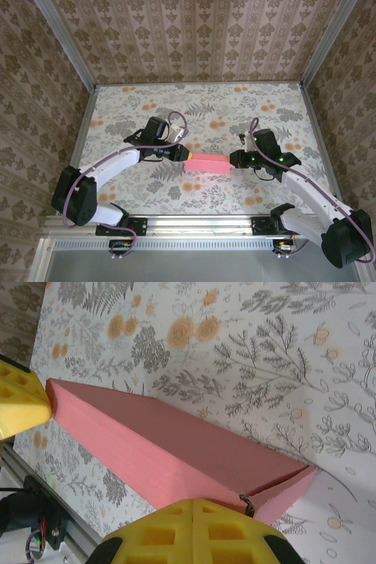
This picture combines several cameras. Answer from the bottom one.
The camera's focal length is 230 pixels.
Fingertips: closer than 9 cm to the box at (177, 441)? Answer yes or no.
yes

